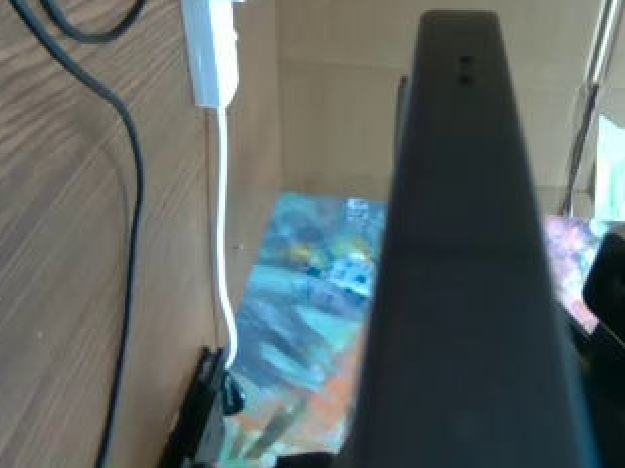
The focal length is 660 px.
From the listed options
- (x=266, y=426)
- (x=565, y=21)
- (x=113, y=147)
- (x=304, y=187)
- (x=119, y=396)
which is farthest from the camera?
(x=266, y=426)

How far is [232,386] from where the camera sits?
2.214 feet

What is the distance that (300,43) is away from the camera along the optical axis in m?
0.893

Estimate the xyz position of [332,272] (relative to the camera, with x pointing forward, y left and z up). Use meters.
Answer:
(1.108, -0.037, -0.064)

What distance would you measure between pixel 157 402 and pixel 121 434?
0.068 m

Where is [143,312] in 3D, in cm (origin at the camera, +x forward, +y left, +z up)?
(49.2, 11.8, -5.6)

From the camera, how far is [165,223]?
0.517m

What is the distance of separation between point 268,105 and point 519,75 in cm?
34.4

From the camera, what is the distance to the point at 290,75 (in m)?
0.922

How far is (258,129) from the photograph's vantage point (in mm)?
812

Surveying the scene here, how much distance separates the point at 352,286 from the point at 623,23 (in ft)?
1.939

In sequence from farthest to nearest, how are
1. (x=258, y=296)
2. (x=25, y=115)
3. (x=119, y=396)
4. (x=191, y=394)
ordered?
(x=258, y=296)
(x=191, y=394)
(x=119, y=396)
(x=25, y=115)

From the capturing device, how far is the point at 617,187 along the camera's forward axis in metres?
0.937

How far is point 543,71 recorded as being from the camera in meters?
0.853

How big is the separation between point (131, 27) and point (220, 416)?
374 millimetres

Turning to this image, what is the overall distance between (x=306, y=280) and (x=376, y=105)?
34.5 centimetres

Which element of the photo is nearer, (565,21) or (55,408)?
(55,408)

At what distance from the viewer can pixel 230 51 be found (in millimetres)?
558

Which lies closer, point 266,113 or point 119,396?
point 119,396

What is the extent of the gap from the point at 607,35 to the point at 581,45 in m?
0.036

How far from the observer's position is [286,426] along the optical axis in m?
1.330

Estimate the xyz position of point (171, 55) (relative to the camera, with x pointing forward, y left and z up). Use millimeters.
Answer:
(500, 103, 133)

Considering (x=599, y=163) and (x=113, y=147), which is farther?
(x=599, y=163)
